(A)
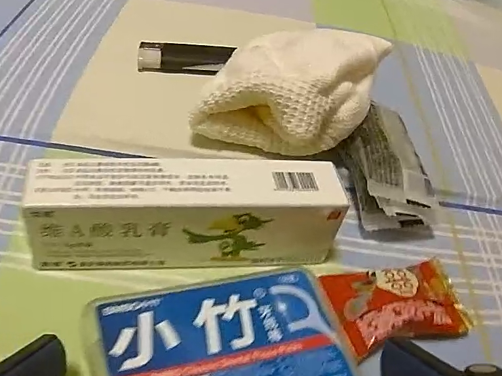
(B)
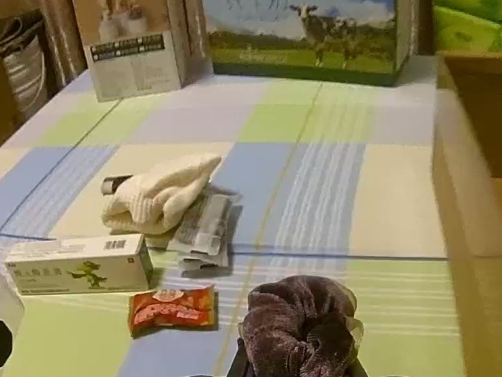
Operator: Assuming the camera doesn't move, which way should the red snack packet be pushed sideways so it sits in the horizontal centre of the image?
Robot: right
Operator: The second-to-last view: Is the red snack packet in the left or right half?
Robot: right
